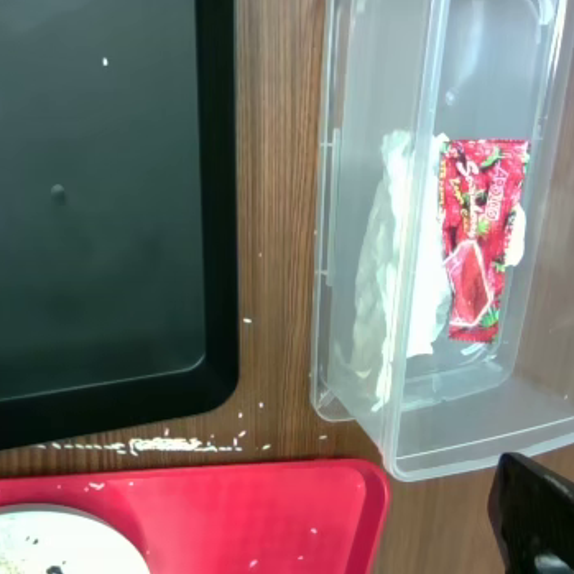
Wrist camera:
1. Spatially speaking, is the gripper on the right-hand side of the red wrapper? True or false?
false
2. Which way along the image's horizontal axis does the red wrapper need to go to meet the black tray near [32, 150]? Reply with left or right.
left
3. In the image, which vertical direction moves the gripper away from the black tray near [32, 150]?
down
